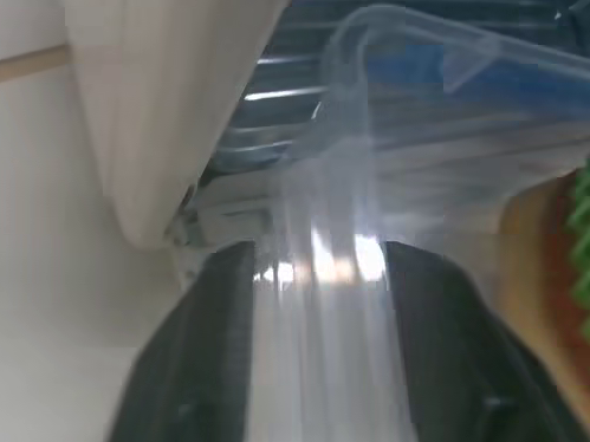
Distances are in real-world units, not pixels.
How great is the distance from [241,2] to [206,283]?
4.5cm

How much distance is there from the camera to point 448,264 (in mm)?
86

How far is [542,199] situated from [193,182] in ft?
0.371

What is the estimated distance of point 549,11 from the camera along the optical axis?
9.03 inches

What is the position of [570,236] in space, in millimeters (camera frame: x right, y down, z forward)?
(80, 5, 135)

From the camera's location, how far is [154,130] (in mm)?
88

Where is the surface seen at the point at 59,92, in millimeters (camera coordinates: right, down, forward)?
(-89, -49, 174)

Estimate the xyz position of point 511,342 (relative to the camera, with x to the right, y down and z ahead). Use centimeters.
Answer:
(3.2, 1.8, 6.9)

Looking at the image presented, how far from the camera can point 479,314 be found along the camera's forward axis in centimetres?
7.2

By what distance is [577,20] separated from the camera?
0.234m

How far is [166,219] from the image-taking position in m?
0.144

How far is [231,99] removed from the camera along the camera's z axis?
0.079 metres

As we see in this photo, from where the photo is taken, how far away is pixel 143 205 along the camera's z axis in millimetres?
137

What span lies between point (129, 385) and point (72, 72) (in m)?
0.150

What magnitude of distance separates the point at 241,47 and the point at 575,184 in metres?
0.122

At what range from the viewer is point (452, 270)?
3.28 inches
